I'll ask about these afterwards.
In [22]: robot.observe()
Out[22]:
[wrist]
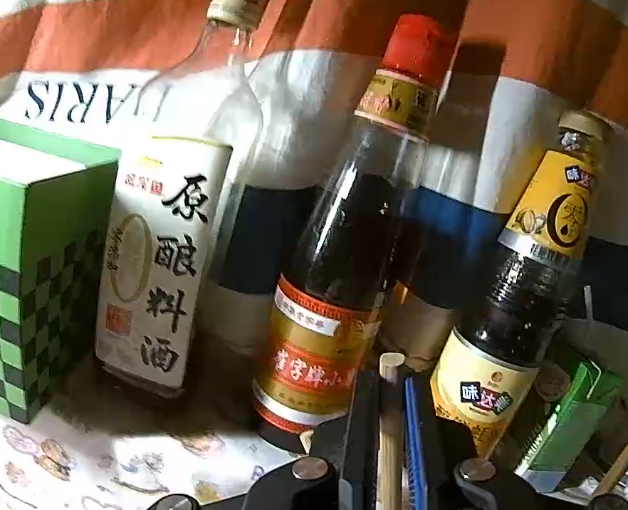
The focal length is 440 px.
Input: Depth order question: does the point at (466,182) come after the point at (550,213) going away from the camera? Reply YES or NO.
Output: YES
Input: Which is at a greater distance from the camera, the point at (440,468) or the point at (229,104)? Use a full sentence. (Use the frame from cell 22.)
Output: Between the point at (440,468) and the point at (229,104), the more distant from the lens is the point at (229,104).
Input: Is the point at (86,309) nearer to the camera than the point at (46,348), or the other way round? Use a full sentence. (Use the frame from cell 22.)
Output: Of the point at (86,309) and the point at (46,348), the one nearer the lens is the point at (46,348).
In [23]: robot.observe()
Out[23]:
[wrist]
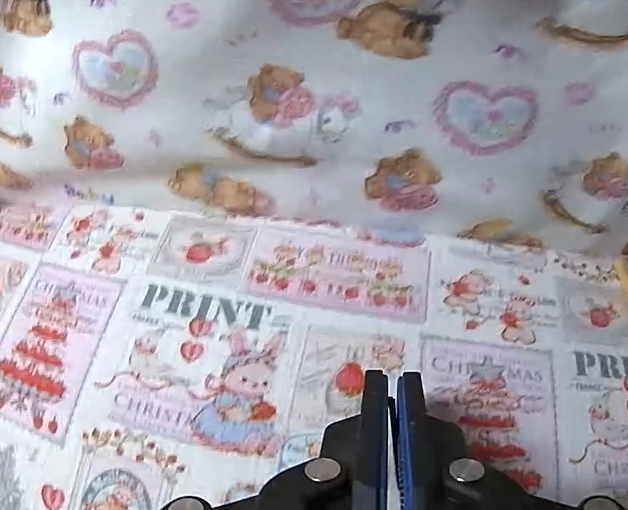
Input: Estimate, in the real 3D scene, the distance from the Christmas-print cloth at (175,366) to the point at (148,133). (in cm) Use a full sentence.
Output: A string stretched from the Christmas-print cloth at (175,366) to the point at (148,133) would measure 9.0 cm.
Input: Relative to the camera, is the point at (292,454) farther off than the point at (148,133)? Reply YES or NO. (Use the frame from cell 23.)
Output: NO
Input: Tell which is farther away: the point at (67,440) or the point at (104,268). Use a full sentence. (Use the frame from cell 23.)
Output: From the camera's viewpoint, the farther of the point at (67,440) and the point at (104,268) is the point at (104,268).
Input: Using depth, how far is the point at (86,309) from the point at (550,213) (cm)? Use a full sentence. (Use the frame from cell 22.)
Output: A straight line from the point at (86,309) to the point at (550,213) would be 28.1 cm long.
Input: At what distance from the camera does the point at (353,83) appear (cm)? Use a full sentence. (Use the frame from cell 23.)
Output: The distance between the lens and the point at (353,83) is 13.9 cm.
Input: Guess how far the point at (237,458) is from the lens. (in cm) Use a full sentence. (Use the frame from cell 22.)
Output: The range from the camera to the point at (237,458) is 23.2 cm.
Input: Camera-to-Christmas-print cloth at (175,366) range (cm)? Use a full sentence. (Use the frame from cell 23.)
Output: Looking through the camera, the Christmas-print cloth at (175,366) is about 15.4 cm away.
